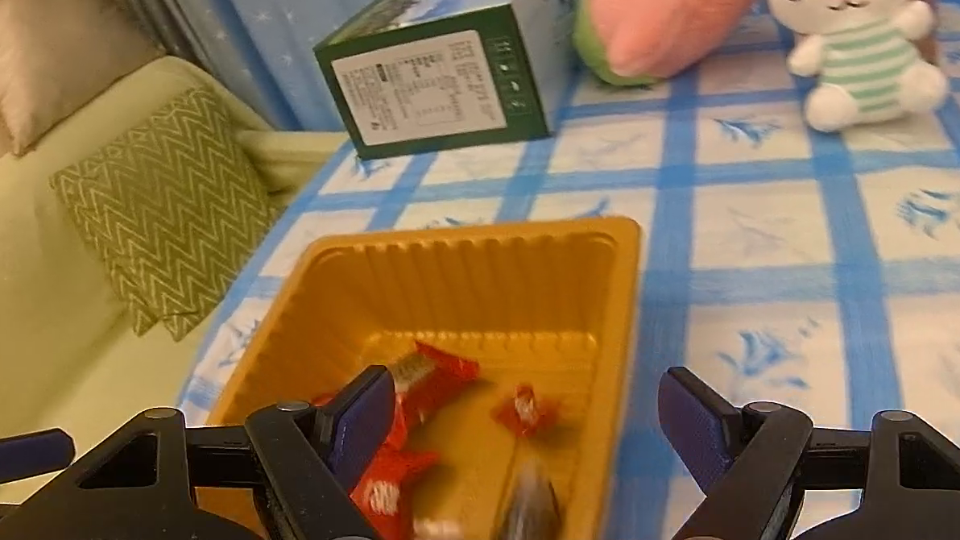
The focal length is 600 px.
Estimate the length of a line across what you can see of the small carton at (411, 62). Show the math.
Actual size ~ 24.0 cm
Opposite edges: (326, 80), (570, 31)
Size in pixels = sqrt((570 - 326)**2 + (80 - 31)**2) = 249 px
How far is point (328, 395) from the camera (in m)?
0.347
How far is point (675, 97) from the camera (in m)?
0.524
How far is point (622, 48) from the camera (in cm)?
48.1
